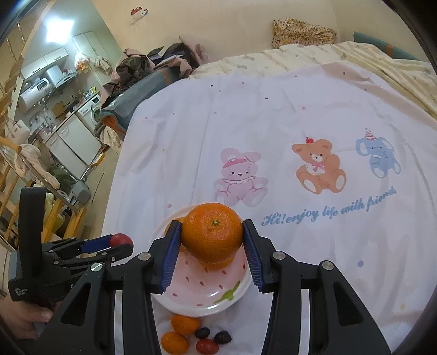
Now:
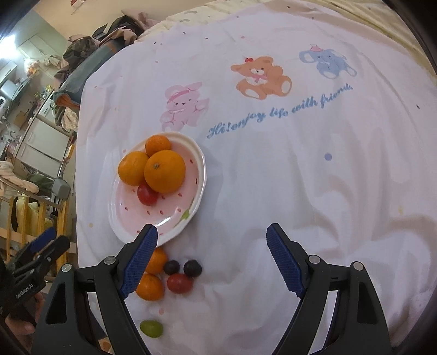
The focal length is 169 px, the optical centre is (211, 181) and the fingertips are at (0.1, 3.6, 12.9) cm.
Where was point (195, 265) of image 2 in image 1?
[226, 337]
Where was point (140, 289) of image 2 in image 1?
[167, 343]
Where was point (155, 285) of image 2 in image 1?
[183, 344]
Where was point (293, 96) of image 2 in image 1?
[345, 194]
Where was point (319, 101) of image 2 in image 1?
[365, 204]
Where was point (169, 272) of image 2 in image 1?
[199, 336]
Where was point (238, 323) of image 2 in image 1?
out of view
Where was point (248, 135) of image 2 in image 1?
[301, 231]
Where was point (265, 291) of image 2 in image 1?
out of view
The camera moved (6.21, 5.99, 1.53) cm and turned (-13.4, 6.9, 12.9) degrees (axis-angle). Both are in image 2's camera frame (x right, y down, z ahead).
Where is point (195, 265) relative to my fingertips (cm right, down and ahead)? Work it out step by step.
Same point in image 1: (226, 337)
Lens distortion: too large to triangulate
Estimated depth: about 19.1 cm
Right of the camera: about -2.0 cm
Down from the camera: about 10.5 cm
Offset = (right, down, depth) - fingertips = (-2.0, 10.5, 19.1) - (0.1, 3.6, 12.9) = (-2.1, 6.9, 6.2) cm
Would closing now pinch that exact spot? no
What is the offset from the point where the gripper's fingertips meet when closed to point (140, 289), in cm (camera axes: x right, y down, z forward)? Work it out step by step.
Same point in image 1: (167, 343)
Lens distortion: too large to triangulate
Estimated depth: about 18.0 cm
Right of the camera: about -9.7 cm
Down from the camera: about 14.6 cm
Offset = (right, down, depth) - fingertips = (-9.7, 14.6, 18.0) - (0.1, 3.6, 12.9) = (-9.8, 11.0, 5.1) cm
Would closing now pinch that exact spot? no
